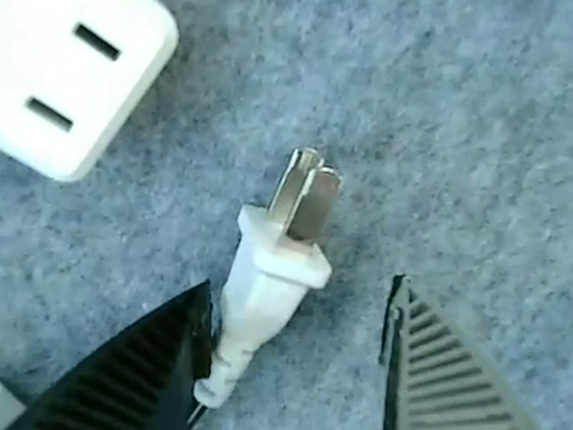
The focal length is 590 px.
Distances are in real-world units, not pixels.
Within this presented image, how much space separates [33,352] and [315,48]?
0.277ft

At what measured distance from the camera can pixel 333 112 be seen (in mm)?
116

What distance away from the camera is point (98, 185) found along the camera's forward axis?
110 millimetres

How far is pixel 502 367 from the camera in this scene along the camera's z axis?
0.158m

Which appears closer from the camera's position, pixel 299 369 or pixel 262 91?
pixel 262 91

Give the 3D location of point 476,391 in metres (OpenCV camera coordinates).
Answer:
(0.029, 0.027, 0.094)

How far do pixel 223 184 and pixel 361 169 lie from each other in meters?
0.029

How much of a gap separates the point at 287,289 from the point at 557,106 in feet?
0.222

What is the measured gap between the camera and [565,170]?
13.5cm

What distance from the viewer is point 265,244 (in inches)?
4.46

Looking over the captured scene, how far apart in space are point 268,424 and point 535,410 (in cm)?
7.6

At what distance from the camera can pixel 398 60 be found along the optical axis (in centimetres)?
11.4

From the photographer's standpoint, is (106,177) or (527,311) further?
(527,311)

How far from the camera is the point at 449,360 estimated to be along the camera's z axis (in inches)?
3.98

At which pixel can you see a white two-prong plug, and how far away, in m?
(274, 268), 0.113 m

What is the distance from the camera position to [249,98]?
11.0 cm

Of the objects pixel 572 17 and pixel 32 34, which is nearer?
pixel 32 34

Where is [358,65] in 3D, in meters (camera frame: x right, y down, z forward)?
(0.013, -0.028, 0.113)
